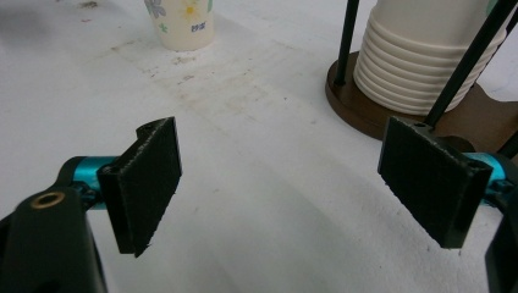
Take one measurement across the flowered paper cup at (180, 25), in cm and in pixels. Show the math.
Real span ≈ 5.3 cm
Edges: (154, 25), (213, 25)
Apparent span = 213 − 154 = 59 px
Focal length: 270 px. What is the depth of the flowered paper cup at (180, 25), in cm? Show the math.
Distance = focal length × real span ÷ apparent span = 270 × 5.3 ÷ 59 = 24.3 cm
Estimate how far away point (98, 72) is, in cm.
22.6
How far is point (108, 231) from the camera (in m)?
0.127
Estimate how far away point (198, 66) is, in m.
0.231
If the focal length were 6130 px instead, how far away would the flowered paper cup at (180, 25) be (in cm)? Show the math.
Distance = focal length × real span ÷ apparent span = 6130 × 5.3 ÷ 59 = 550.7 cm
